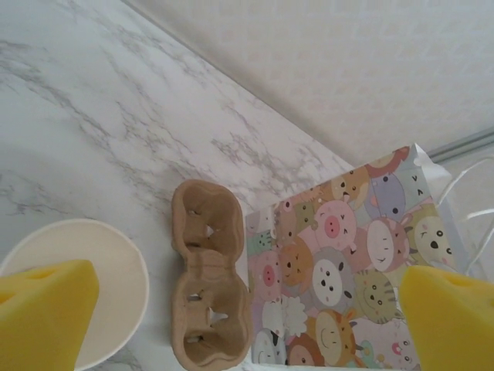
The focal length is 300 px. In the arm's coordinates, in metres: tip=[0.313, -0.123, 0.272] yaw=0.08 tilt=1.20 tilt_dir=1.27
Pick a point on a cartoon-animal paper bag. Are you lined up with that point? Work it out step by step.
Cartoon-animal paper bag: at (332, 250)
Going straight down, the gripper lands at: (39, 326)
Offset right in the image ≈ 0.236 m
Offset up in the image ≈ 0.088 m
Image right, in the arm's axes = (cos(yaw), sin(yaw)) = (cos(0.08), sin(0.08)) = (0.997, 0.080)
Image up, in the arm's axes = (-sin(yaw), cos(yaw)) = (-0.080, 0.997)
Move = offset right · image right + offset up · image up = 0.236 · (0.997, 0.080) + 0.088 · (-0.080, 0.997) = (0.228, 0.107) m
Target = tip + move = (0.313, -0.123) + (0.228, 0.107) = (0.541, -0.016) m
Distance to move = √(0.228² + 0.107²) = 0.252 m
Lined up (within 0.02 m)? 0.252 ≥ 0.02, so no
